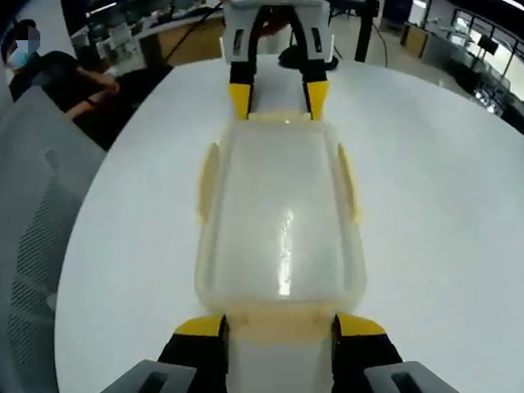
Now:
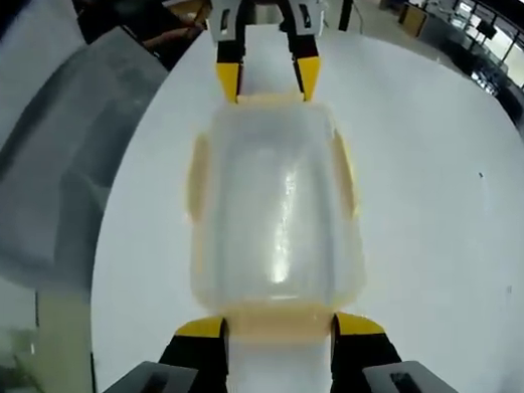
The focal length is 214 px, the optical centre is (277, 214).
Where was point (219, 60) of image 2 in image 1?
moved
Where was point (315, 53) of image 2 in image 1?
moved
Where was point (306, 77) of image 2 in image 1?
moved
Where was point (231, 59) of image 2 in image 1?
moved
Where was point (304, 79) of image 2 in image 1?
moved
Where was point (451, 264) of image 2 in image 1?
out of view
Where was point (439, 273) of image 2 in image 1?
out of view
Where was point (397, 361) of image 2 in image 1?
on the gripper
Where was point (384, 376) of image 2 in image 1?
on the gripper
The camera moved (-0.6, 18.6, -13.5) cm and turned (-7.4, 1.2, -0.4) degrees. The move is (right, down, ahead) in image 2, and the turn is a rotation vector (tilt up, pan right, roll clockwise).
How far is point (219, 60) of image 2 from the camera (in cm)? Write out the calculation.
Same point in image 1: it moved, so can't triangulate
Depth by eye ≈ 14.9 cm
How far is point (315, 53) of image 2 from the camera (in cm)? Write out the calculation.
Same point in image 1: it moved, so can't triangulate
Depth by eye ≈ 14.8 cm
